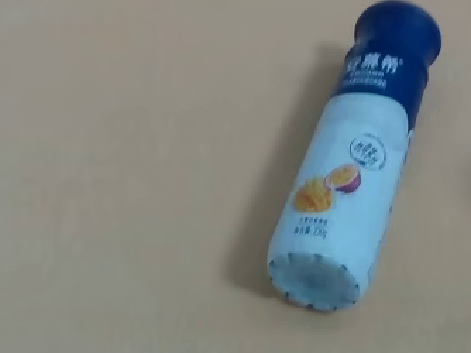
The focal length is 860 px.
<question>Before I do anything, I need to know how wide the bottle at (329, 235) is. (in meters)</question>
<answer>About 0.046 m across.</answer>
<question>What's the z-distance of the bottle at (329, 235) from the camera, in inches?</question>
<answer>About 15.1 in from the camera.</answer>
